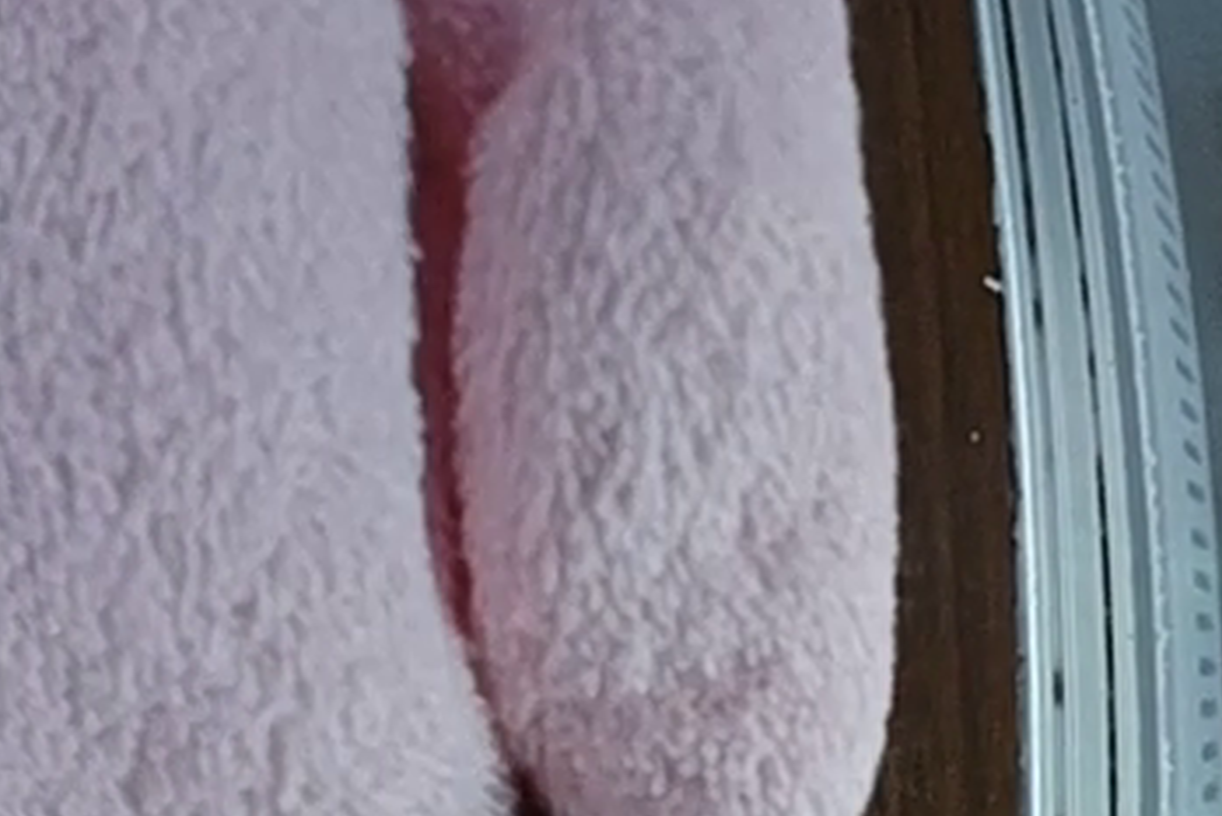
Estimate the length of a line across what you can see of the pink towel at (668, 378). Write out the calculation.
Actual size ≈ 3.3 cm
Endpoints: (450, 404), (885, 354)
Apparent size = √((885 − 450)² + (404 − 354)²) = 438 px
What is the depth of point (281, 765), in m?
0.063
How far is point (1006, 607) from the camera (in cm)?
19.0
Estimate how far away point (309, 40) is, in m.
0.070
